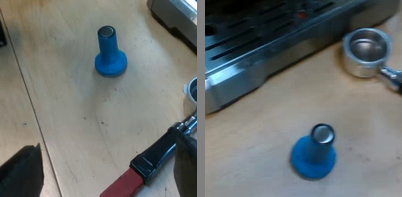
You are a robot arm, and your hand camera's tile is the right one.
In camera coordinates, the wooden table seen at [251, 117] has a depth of 39.9 centimetres.
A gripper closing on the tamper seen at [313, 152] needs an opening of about 5.0 centimetres.
